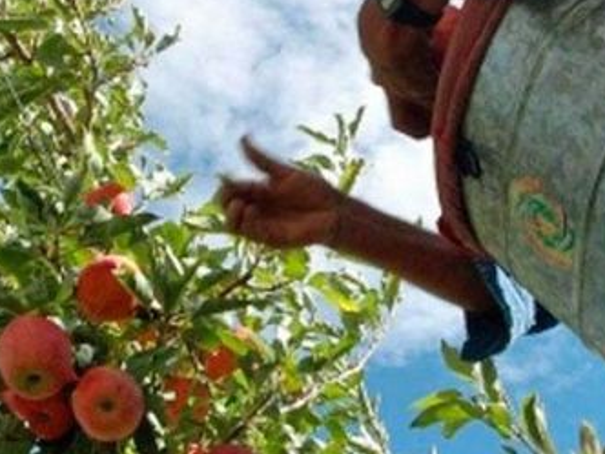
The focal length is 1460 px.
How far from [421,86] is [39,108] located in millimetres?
1460

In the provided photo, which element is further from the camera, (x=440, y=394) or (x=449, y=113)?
(x=440, y=394)

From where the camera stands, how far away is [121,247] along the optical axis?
263 cm

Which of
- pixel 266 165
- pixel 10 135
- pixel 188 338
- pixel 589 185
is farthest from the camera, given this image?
pixel 10 135

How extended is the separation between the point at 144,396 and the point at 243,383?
1.08 ft

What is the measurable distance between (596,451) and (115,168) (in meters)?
1.51

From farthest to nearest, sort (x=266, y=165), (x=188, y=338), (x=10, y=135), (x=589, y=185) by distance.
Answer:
(x=10, y=135)
(x=188, y=338)
(x=266, y=165)
(x=589, y=185)

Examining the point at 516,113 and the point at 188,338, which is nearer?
the point at 516,113

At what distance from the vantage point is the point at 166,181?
9.99 ft

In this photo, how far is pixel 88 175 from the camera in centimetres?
277

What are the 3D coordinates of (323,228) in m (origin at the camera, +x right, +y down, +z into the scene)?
(0.03, 0.00, 2.02)

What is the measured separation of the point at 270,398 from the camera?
2.71 m

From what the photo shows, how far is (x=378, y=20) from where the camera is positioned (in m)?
1.63

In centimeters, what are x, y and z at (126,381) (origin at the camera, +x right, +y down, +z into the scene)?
(-28, 25, 235)

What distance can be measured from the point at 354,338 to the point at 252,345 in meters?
0.35

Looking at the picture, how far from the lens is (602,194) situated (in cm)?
139

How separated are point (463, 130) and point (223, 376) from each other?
1190mm

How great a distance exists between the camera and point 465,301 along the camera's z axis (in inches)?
79.5

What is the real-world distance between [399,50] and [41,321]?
897 millimetres

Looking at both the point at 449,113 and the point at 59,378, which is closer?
the point at 449,113

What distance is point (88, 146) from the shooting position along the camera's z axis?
9.37ft

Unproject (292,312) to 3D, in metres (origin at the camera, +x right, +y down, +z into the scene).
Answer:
(-0.02, 0.17, 2.95)

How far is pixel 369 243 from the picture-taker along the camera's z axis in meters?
2.05
